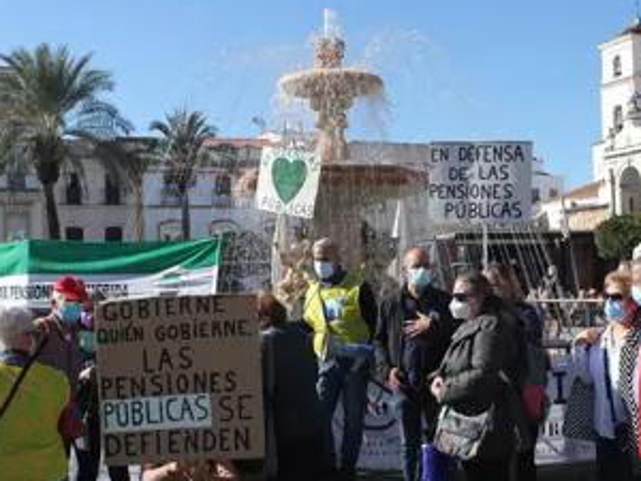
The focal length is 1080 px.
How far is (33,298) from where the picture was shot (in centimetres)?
1191

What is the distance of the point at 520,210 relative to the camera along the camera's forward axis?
35.2 feet

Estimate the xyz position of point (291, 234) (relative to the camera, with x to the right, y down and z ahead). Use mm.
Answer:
(-433, -97, 16219)

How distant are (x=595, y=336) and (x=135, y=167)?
39.8 meters

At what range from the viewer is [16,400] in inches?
194

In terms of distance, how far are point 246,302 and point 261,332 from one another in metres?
0.86

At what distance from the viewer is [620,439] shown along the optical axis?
6632 millimetres

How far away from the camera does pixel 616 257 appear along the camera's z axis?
51.0m

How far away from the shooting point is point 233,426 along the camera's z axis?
592 centimetres

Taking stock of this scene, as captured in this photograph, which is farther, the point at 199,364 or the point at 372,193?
the point at 372,193

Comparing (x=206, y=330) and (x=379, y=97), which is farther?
(x=379, y=97)

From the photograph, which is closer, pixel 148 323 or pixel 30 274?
pixel 148 323

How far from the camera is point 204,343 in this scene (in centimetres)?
593

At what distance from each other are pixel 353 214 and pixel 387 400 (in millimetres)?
6816

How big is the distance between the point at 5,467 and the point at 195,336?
4.46 ft

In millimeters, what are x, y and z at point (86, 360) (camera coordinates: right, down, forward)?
(-1704, 870, 7888)

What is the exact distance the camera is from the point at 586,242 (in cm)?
5466

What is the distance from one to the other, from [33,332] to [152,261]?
647 centimetres

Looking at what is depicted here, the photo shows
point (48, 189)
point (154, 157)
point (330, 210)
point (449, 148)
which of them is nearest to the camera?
point (449, 148)

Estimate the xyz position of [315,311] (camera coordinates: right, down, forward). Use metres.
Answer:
(-0.04, 0.54, 8.29)

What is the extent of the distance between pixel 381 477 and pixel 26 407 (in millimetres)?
4232

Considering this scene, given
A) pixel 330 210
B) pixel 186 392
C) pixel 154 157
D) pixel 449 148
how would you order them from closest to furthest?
pixel 186 392, pixel 449 148, pixel 330 210, pixel 154 157

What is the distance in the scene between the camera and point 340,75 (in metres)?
15.8
